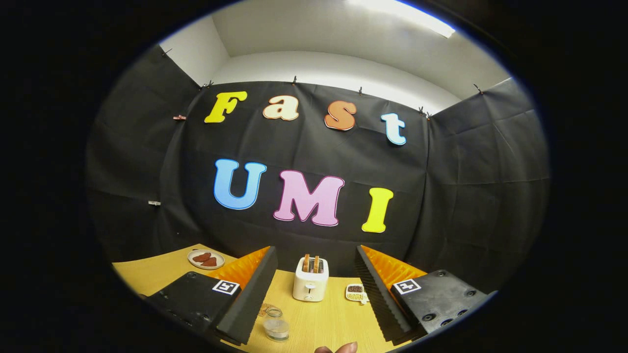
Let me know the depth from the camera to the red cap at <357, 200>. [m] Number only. red cap not visible
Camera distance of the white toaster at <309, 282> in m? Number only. 0.44
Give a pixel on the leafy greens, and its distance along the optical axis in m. not in this picture
